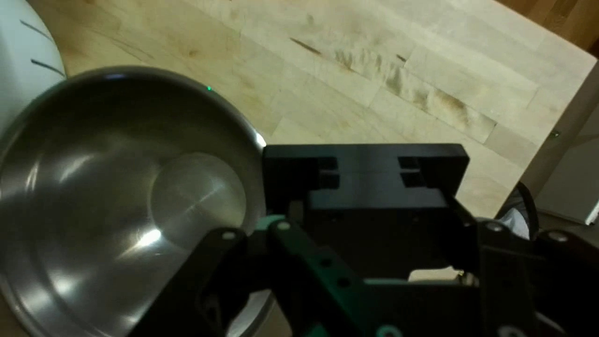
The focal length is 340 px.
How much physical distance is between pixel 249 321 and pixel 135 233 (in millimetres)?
159

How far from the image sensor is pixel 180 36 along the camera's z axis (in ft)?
1.102

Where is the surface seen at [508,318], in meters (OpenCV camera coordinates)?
(0.044, 0.031, 0.073)

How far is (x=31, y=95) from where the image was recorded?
246 mm

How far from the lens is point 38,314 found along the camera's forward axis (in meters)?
0.243

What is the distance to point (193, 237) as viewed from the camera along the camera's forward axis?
0.344m

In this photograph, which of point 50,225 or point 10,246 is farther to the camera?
point 50,225

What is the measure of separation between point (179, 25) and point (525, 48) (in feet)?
1.056

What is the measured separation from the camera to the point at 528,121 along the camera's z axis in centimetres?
31.2

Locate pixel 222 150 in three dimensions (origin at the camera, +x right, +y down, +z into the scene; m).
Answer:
(-0.074, -0.019, 0.320)

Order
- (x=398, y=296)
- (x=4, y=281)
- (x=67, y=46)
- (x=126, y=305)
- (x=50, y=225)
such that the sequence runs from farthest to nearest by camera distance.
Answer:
1. (x=67, y=46)
2. (x=126, y=305)
3. (x=50, y=225)
4. (x=4, y=281)
5. (x=398, y=296)

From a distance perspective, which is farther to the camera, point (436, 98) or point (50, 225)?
point (436, 98)

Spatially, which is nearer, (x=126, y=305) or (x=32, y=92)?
(x=32, y=92)

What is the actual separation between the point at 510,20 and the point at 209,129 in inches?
11.12

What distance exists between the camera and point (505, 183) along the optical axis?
12.53 inches

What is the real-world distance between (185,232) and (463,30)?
32.5 centimetres

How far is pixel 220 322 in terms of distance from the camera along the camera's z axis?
0.097m

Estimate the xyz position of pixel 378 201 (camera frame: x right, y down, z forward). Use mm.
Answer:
(31, 13, 140)

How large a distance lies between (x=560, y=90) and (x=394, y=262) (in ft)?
0.886

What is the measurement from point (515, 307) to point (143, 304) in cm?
30.9

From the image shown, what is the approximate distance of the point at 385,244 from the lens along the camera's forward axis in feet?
0.484

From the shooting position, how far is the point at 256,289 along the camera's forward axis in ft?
0.391

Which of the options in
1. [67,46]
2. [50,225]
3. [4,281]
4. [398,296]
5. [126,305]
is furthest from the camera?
[67,46]
